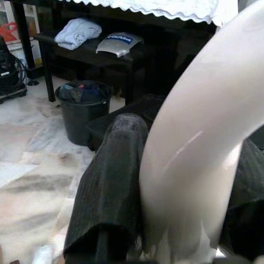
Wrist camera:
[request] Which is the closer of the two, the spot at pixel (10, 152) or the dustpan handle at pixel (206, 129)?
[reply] The dustpan handle at pixel (206, 129)
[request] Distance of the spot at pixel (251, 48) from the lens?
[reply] About 6.0cm
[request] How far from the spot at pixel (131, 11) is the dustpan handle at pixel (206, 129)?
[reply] About 114.0cm
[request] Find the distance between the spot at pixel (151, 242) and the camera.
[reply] About 6.4cm
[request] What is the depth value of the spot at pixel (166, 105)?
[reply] About 7.6cm
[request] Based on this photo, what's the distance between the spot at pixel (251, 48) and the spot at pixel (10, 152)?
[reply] About 127.7cm
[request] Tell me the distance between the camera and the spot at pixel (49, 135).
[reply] About 129.2cm
